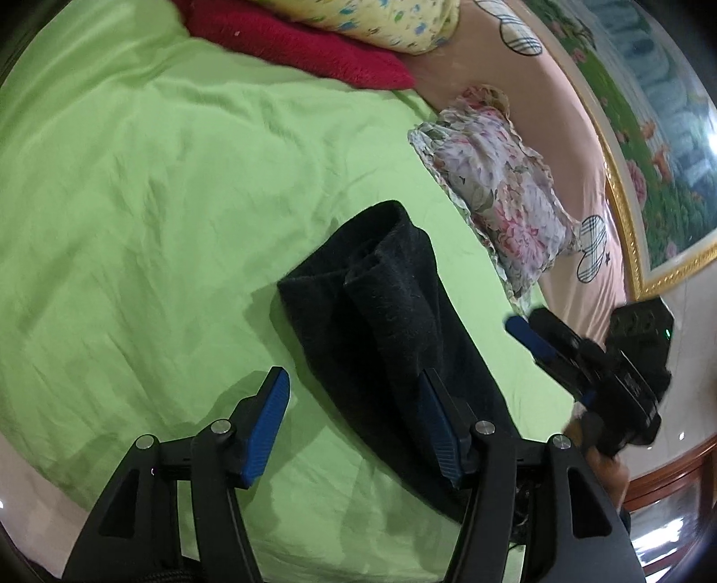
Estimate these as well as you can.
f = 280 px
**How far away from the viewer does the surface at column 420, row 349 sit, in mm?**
126mm.

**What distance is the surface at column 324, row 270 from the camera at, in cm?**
15.2cm.

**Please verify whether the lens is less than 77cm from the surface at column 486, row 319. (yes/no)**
Yes.

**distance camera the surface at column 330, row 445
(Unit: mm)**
126mm.

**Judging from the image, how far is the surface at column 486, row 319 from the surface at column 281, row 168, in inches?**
13.3in.

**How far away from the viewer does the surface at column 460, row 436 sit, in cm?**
7.3cm.

